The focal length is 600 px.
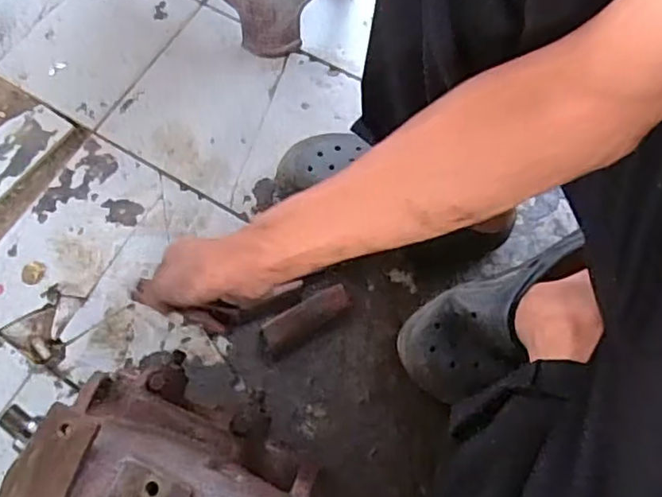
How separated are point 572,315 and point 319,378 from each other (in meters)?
0.274

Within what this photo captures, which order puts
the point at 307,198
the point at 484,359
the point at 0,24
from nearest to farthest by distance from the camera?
the point at 307,198 → the point at 484,359 → the point at 0,24

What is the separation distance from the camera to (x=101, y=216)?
2.367 ft

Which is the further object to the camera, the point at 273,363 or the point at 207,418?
the point at 273,363

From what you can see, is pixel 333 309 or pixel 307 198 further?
pixel 333 309

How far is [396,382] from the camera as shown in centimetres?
68.4

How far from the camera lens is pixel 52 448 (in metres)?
0.442

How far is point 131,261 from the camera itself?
2.310 feet

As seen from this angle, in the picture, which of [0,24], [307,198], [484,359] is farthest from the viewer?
[0,24]

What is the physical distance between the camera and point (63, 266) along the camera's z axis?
2.296ft

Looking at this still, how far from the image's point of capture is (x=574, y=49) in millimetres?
321

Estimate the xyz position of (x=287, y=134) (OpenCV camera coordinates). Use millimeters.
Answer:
(-59, -153, 776)

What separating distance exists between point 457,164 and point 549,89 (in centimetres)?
6.9

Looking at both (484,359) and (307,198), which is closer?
(307,198)

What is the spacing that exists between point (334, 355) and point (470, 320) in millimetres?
154

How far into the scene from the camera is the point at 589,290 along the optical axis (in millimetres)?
541

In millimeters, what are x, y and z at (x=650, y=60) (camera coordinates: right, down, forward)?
(153, -92, 288)

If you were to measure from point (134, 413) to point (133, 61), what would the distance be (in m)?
0.497

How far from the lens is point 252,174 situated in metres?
0.753

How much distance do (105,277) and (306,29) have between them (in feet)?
1.392

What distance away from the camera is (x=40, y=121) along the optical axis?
29.83 inches

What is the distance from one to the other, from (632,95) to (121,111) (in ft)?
2.088

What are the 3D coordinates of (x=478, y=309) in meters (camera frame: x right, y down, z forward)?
(0.141, 0.053, 0.615)
